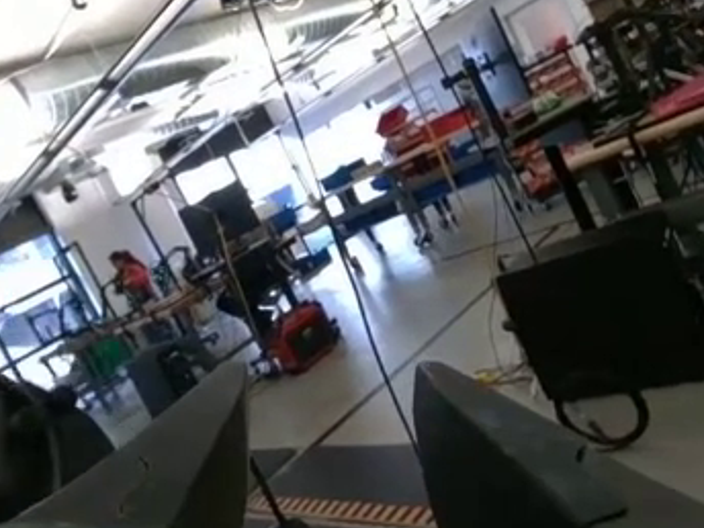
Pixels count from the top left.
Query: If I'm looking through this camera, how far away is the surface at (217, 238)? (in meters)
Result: 4.93
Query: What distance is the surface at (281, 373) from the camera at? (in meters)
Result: 5.01
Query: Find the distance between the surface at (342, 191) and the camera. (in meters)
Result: 5.50
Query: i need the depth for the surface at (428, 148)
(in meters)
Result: 5.44
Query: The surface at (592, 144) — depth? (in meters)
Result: 2.73
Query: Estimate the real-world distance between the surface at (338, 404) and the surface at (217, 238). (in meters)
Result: 1.75
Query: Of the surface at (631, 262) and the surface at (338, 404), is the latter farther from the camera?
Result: yep
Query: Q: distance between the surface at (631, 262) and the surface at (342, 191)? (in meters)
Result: 3.31
